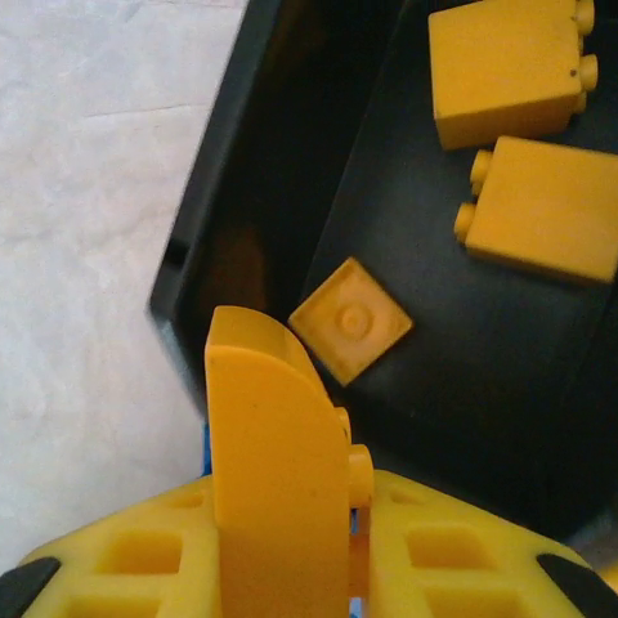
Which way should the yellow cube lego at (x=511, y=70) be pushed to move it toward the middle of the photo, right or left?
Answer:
left
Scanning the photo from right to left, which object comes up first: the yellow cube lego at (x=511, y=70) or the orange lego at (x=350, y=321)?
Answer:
the yellow cube lego
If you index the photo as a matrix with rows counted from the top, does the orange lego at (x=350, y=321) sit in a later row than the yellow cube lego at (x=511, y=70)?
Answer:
yes
